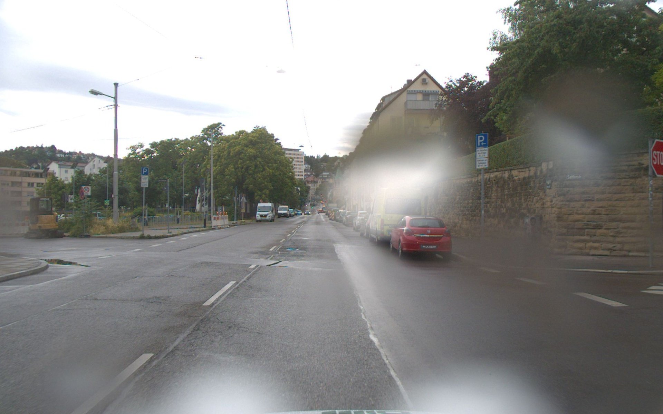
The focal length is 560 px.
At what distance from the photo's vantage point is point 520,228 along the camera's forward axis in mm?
20990

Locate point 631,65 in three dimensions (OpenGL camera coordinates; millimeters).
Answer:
(9921, 4449, -18816)

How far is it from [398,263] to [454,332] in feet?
31.8

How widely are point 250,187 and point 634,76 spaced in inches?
2447

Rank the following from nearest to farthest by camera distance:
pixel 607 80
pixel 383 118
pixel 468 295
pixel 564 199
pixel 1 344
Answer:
pixel 1 344 < pixel 468 295 < pixel 564 199 < pixel 607 80 < pixel 383 118

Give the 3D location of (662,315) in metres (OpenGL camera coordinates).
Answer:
(4.50, -1.48, -7.70)

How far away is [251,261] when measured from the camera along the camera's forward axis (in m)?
16.4

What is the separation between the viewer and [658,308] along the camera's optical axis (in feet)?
26.7

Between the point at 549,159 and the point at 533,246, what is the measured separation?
2863 mm

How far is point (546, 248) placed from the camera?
18.4 metres

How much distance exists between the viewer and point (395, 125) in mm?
68333

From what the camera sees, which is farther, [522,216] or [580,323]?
[522,216]

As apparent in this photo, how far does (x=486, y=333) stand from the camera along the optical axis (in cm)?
681

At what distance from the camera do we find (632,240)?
16.3 m

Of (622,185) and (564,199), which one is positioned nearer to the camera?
(622,185)

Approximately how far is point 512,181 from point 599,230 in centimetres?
593

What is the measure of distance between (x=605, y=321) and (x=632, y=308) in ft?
3.83

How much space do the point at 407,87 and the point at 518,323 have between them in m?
63.3

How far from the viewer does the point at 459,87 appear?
3371 centimetres

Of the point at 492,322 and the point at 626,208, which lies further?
the point at 626,208

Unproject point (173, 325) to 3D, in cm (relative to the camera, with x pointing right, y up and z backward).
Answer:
(-213, -152, -728)

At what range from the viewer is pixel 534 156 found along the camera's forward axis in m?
20.9

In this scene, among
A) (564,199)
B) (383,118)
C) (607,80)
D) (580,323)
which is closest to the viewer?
(580,323)
